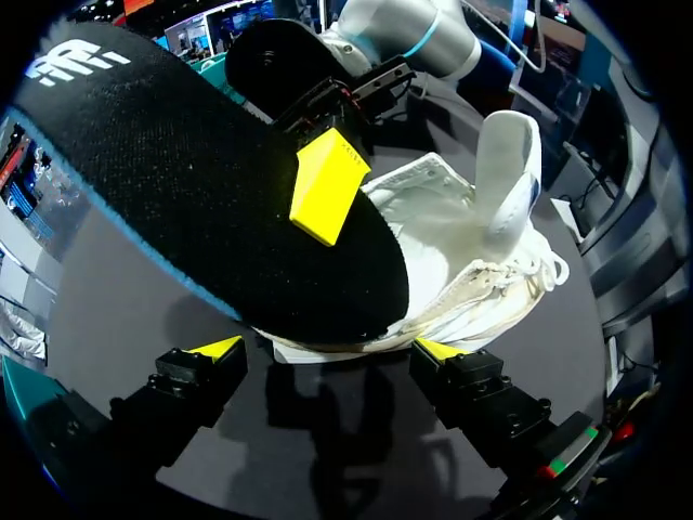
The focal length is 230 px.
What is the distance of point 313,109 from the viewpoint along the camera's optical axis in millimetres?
113

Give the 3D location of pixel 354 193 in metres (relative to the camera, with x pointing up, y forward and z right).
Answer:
(0.025, 0.088, 0.007)

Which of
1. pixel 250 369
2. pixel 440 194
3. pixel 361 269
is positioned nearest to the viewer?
pixel 361 269

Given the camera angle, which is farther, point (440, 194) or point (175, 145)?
point (440, 194)

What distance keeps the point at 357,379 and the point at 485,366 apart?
4.67 inches

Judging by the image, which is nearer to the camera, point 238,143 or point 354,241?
point 238,143

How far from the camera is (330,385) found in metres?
0.161

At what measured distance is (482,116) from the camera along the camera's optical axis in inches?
16.82

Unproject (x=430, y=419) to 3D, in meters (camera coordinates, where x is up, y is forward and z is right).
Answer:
(-0.132, 0.142, 0.076)

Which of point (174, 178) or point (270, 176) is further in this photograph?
point (270, 176)

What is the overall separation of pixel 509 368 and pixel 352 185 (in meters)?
0.221

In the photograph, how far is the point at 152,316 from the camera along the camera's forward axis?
182 mm

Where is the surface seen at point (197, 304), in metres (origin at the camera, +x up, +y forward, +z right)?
(-0.046, 0.192, -0.138)

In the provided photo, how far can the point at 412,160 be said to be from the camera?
29.6 centimetres

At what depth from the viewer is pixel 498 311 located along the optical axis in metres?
0.135

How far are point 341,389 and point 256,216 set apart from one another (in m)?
0.153

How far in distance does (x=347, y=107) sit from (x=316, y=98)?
0.070ft

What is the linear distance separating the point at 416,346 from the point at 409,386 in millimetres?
79

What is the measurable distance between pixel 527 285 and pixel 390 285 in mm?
131

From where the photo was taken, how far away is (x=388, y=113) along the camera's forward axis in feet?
1.251

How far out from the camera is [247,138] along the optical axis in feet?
0.209

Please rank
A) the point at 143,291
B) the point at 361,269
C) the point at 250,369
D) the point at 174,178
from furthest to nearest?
the point at 143,291, the point at 250,369, the point at 361,269, the point at 174,178

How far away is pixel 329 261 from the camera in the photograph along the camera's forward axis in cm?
8.5
